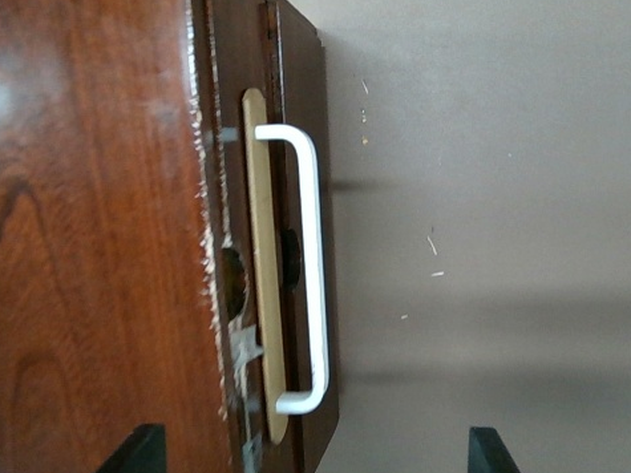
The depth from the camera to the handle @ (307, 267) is 28 cm.
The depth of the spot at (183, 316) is 25 cm.
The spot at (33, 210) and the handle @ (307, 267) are 14 cm apart.
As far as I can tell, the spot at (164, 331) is 26 cm from the camera.
